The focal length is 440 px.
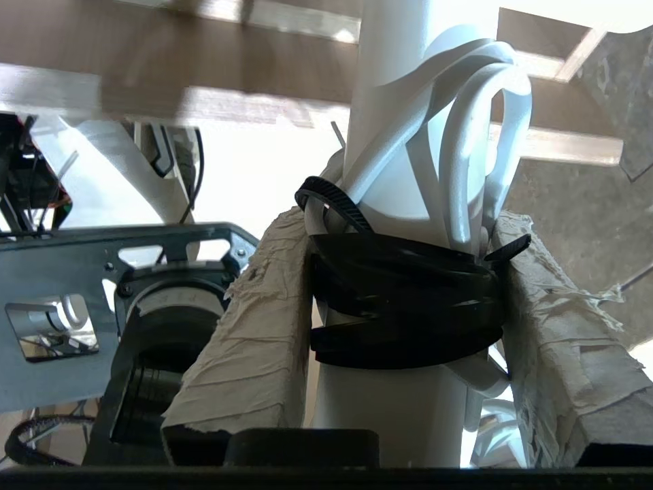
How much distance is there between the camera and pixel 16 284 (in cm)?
33.8

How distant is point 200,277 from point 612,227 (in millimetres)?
414

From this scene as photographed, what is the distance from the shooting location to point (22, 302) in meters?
0.345

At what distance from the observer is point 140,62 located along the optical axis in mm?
274

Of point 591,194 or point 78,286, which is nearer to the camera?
point 78,286

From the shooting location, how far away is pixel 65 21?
0.918ft

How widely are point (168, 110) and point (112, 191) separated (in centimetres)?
41.9

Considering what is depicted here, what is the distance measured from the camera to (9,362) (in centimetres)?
36.5

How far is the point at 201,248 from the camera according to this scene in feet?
1.183

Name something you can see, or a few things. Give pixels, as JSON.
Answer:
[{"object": "dryer", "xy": [403, 171]}]

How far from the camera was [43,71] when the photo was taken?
0.826 ft

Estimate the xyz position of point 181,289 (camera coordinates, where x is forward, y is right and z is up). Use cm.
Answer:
(33.2, -10.6, -3.3)

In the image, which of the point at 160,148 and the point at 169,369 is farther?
the point at 160,148

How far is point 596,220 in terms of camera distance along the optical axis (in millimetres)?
457

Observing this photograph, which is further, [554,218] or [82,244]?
[554,218]

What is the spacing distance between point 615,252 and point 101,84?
479 mm

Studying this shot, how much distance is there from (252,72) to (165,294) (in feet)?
0.547

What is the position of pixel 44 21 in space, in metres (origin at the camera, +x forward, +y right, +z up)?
(0.275, -0.168, 0.134)
